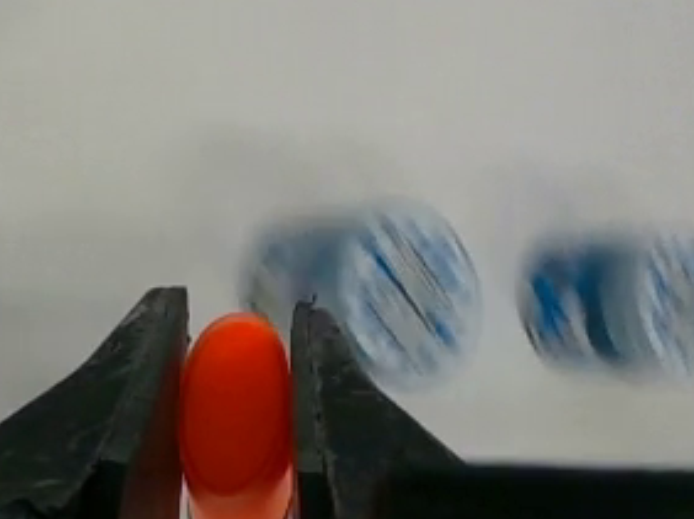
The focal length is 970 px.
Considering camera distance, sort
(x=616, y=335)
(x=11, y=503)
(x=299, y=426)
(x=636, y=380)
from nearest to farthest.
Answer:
(x=11, y=503) → (x=299, y=426) → (x=616, y=335) → (x=636, y=380)

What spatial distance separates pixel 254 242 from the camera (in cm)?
40.0

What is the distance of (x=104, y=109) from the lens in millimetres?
366

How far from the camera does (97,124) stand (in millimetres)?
364

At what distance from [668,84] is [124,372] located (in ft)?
1.640

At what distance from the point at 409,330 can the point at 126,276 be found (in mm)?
109

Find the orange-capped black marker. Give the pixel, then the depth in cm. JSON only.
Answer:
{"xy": [235, 439], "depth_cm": 13.6}

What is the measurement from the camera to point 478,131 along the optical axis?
47.1cm

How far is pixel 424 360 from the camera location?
360 mm

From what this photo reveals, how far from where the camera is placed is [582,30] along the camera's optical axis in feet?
1.688

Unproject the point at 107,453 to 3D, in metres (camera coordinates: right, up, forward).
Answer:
(-0.021, -0.017, 0.085)

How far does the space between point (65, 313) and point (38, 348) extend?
16 millimetres

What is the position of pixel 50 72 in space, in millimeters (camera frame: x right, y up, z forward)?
(-112, 70, 354)

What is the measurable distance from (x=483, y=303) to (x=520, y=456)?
0.076 m

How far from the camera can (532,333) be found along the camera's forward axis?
1.569ft

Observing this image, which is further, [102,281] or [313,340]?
[102,281]

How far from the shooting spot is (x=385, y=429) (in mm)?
93

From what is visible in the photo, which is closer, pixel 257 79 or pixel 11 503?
pixel 11 503
